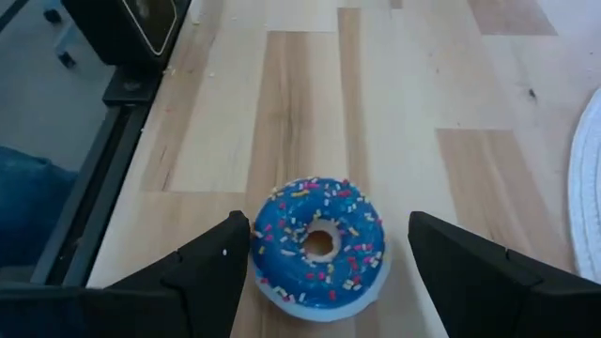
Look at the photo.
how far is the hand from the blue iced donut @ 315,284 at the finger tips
Distance is 0.024 m.
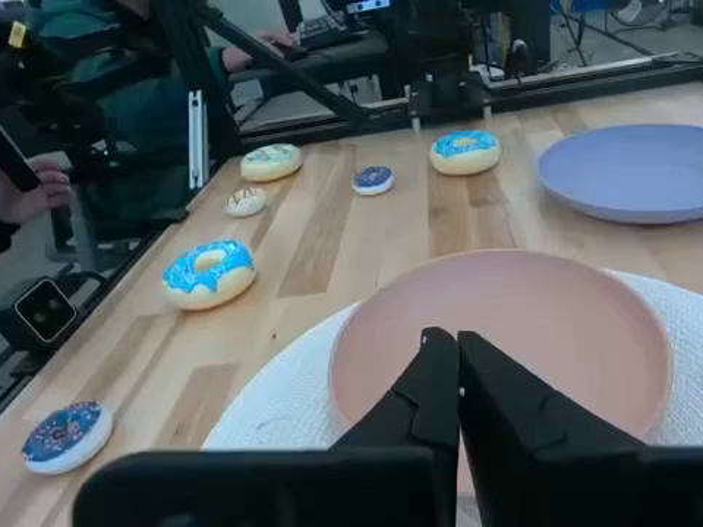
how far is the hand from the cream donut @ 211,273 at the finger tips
Distance is 0.346 m.
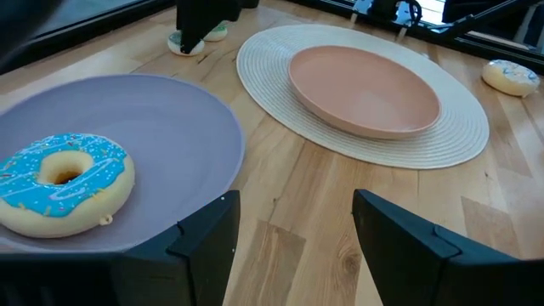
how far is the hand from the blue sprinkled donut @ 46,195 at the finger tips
Distance is 0.159 m.
